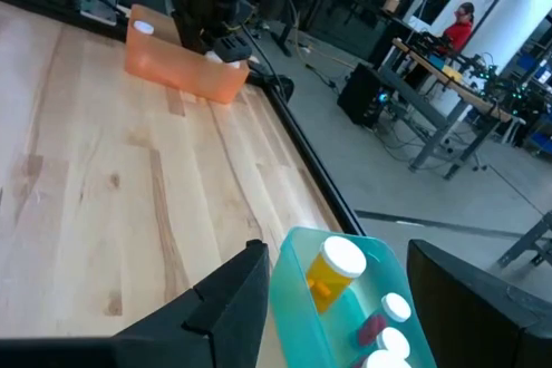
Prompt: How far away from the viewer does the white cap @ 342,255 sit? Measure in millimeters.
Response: 339mm.

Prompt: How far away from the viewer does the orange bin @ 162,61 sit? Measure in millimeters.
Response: 534mm.

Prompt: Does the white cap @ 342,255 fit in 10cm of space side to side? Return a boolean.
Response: True

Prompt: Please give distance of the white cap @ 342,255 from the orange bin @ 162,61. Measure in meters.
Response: 0.405m.

